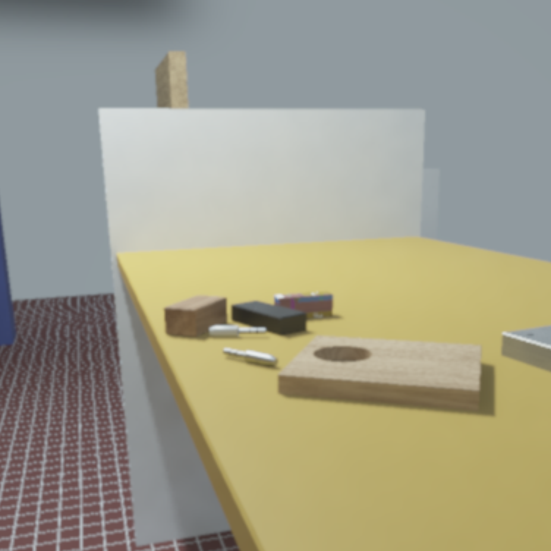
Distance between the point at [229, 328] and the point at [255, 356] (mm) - 105 millimetres
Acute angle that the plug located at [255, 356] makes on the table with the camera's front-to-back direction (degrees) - 51°
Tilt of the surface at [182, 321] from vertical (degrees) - 0°
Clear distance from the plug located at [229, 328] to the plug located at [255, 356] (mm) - 66 millimetres
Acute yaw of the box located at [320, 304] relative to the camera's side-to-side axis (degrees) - 16°
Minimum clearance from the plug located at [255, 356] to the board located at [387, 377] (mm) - 21 millimetres
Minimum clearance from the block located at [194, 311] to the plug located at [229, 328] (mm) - 12 millimetres
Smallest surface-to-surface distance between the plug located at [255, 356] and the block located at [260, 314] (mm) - 87 millimetres
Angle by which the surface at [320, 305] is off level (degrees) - 90°
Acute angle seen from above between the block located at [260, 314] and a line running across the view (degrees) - 53°
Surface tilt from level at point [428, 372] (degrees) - 0°
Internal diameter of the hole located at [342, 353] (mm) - 52 millimetres
